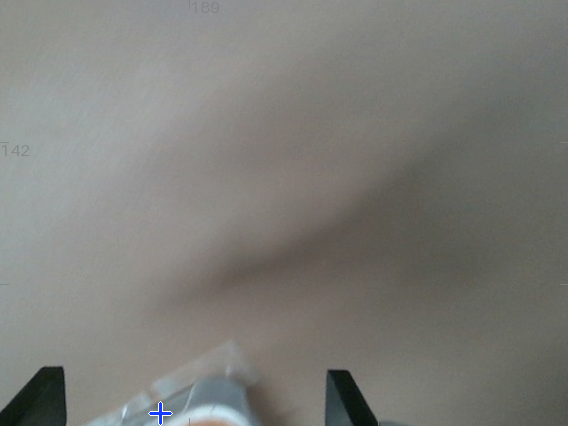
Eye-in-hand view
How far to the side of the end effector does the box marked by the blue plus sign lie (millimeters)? Around 29 millimetres to the left.
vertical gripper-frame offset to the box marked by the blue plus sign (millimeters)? You need 65 millimetres down.
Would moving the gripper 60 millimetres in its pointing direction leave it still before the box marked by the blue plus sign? yes
